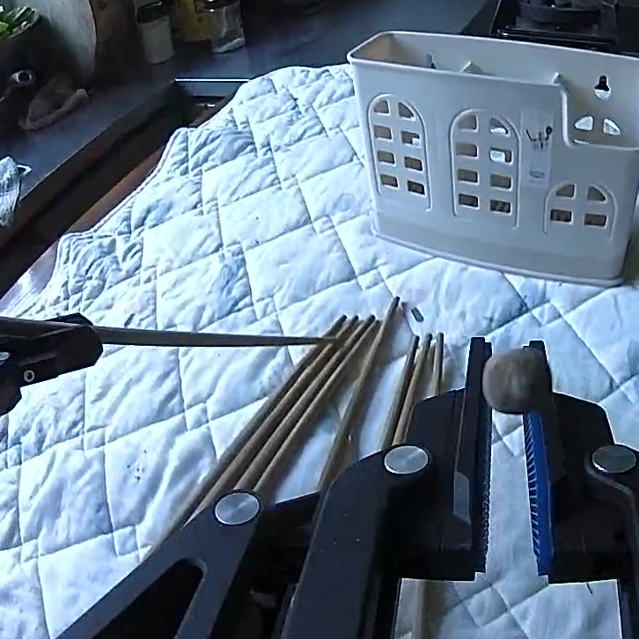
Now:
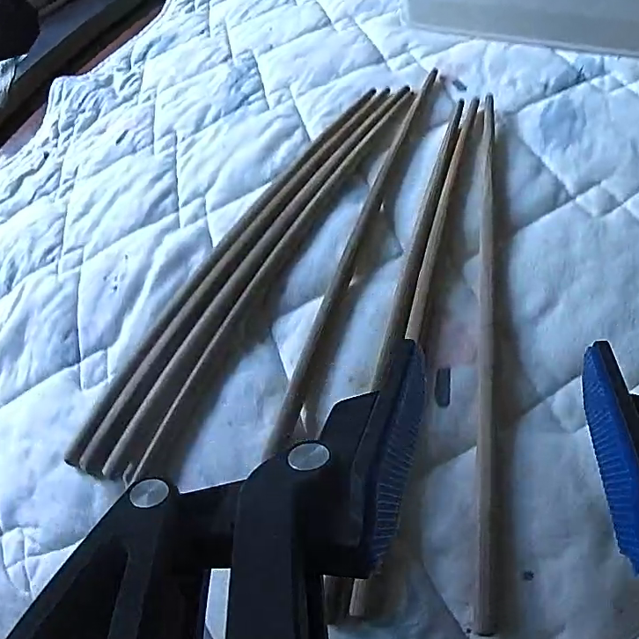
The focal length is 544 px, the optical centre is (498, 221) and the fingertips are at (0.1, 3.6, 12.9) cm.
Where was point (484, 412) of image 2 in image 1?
[419, 603]
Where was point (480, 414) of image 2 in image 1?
[416, 605]
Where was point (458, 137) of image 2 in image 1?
[412, 374]
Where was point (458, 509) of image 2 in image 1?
out of view
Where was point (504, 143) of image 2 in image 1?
[451, 379]
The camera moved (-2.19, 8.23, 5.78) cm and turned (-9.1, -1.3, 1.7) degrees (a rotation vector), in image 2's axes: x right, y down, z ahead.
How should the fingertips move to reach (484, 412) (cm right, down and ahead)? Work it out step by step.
In image 1: (419, 603)
Lens distortion: too large to triangulate
Depth by eye ≈ 16.4 cm
Right of the camera ≈ -0.5 cm
Down from the camera ≈ 6.0 cm
Offset = (right, down, depth) - fingertips = (-0.5, 6.0, 16.4) - (0.1, 3.6, 12.9) = (-0.6, 2.4, 3.5) cm
Is that point where the fingertips would close? no
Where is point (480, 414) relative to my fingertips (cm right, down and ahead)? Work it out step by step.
In image 1: (416, 605)
Lens distortion: too large to triangulate
Depth by eye ≈ 16.4 cm
Right of the camera ≈ -0.6 cm
Down from the camera ≈ 6.1 cm
Offset = (right, down, depth) - fingertips = (-0.6, 6.1, 16.4) - (0.1, 3.6, 12.9) = (-0.7, 2.5, 3.5) cm
Is that point where the fingertips would close? no
